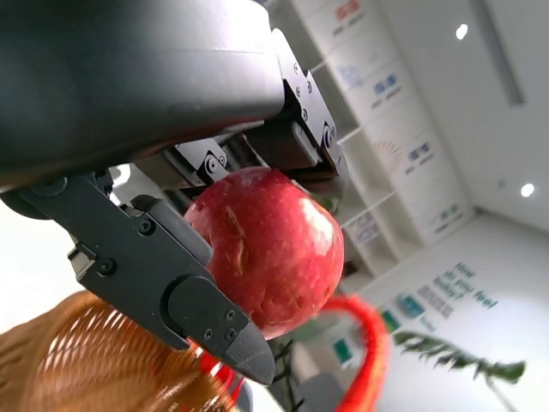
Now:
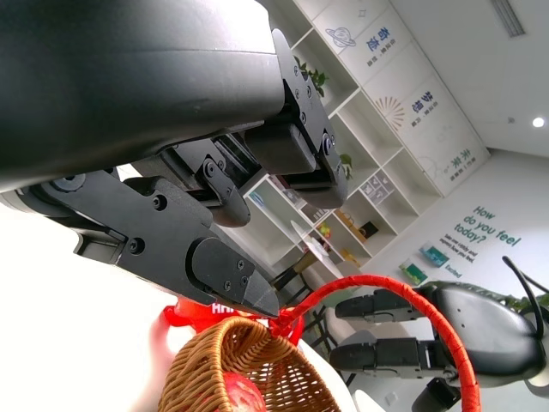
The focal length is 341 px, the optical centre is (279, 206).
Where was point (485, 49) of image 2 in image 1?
[485, 111]
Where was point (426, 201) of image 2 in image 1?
[409, 249]
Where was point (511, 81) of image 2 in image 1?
[506, 145]
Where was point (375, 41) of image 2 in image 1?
[382, 86]
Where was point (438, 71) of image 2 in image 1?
[438, 125]
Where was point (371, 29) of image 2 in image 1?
[379, 74]
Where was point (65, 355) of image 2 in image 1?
out of view
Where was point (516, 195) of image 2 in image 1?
[498, 257]
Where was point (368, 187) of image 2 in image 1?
[354, 226]
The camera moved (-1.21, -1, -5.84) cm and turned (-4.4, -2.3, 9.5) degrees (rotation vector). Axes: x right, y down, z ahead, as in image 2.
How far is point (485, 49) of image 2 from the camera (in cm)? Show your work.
In image 1: (485, 111)
Lens distortion: small
Without the rotation = (485, 111) rotated by (4.4, 2.3, -9.5) degrees = (489, 43)
Shift in y = 43 - 49 = -6 px, too small to triangulate
Depth: about 260.6 cm
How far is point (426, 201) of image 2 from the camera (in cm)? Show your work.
In image 1: (409, 249)
Lens distortion: small
Without the rotation = (409, 249) rotated by (4.4, 2.3, -9.5) degrees = (428, 200)
Shift in x = 428 - 426 = 2 px, too small to triangulate
Depth: about 381.4 cm
